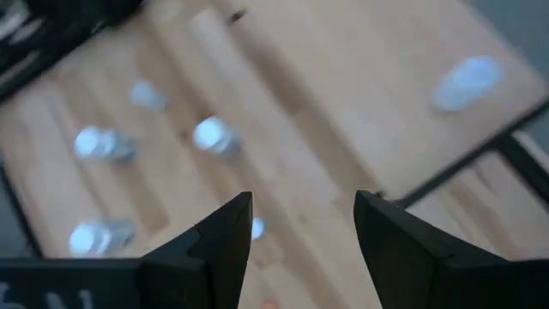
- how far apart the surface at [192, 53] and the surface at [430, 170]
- 17.2 inches
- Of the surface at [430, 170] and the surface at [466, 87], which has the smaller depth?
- the surface at [466, 87]
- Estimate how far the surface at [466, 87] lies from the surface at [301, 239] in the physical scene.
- 11.9 inches
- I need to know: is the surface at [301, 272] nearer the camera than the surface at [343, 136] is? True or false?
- false
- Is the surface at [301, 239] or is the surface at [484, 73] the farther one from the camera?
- the surface at [301, 239]
